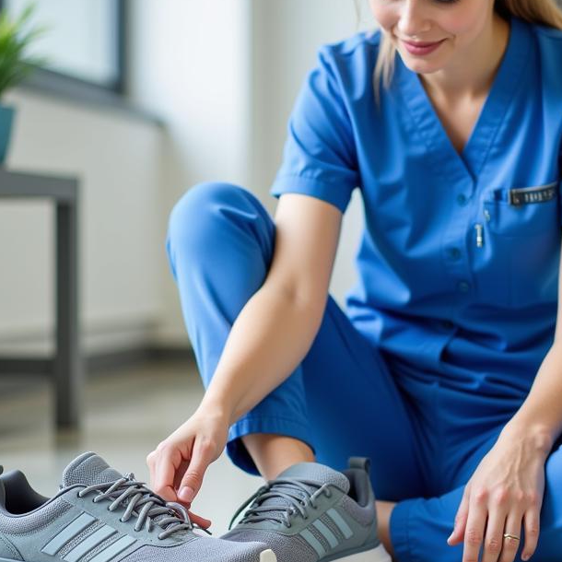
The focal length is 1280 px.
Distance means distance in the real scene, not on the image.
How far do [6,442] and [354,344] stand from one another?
120 cm

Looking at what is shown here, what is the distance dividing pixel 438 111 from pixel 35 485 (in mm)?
895

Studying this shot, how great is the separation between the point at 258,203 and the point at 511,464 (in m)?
0.43

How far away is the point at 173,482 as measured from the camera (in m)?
1.22

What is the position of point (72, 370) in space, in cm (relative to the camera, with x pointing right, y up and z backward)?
(-46, -20, -282)

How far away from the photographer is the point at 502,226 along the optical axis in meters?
1.47

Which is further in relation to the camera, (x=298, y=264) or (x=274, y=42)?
(x=274, y=42)

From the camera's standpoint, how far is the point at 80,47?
4256mm

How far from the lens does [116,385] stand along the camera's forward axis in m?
3.70

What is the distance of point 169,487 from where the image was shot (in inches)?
47.5

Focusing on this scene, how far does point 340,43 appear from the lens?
5.32 ft

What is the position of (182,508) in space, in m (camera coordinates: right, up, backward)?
(-0.09, -0.22, -1.22)

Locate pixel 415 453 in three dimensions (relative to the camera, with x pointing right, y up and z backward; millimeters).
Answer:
(161, -206, -1527)

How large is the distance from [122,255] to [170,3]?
3.22 ft

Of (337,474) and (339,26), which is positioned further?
(339,26)

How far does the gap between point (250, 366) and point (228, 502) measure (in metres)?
0.60

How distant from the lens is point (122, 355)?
13.8ft

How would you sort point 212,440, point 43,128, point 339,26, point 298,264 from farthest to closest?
point 339,26 > point 43,128 > point 298,264 > point 212,440

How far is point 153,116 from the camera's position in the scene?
175 inches

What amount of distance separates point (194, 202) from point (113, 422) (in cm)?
145

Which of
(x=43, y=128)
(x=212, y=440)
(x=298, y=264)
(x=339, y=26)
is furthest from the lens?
(x=339, y=26)

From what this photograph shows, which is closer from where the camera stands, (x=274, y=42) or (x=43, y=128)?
(x=43, y=128)

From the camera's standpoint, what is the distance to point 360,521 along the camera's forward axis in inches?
51.4
